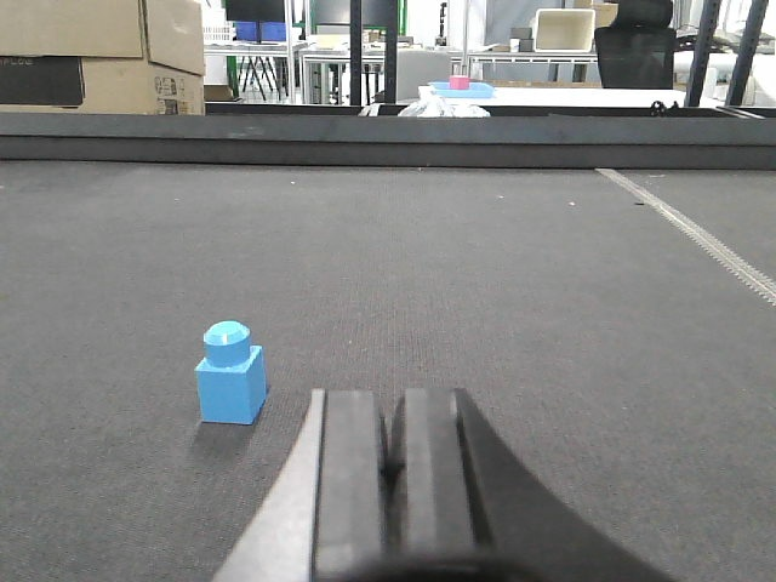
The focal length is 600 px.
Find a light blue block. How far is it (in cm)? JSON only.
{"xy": [230, 372], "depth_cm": 36.6}
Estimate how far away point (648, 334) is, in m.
0.48
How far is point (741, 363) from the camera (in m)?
0.44
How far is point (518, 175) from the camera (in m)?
0.98
